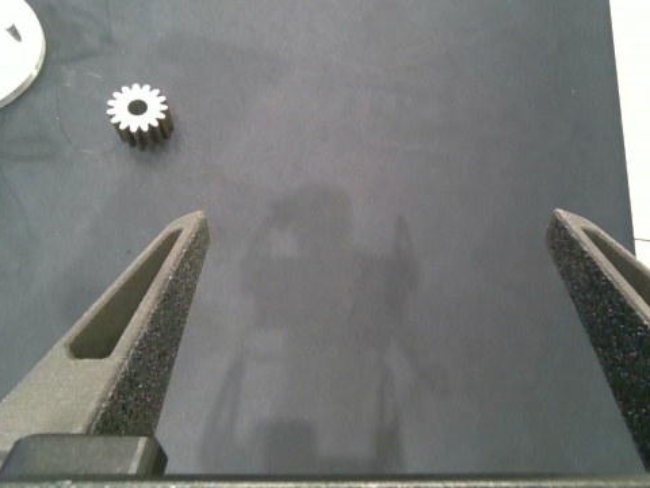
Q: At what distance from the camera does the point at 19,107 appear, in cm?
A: approximately 34.5cm
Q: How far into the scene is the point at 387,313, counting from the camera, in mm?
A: approximately 327mm
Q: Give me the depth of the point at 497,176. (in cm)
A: approximately 37.8cm
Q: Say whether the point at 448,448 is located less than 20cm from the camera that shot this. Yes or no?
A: no
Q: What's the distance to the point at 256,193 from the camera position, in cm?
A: approximately 34.6cm
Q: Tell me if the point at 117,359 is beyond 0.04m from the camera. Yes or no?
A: yes
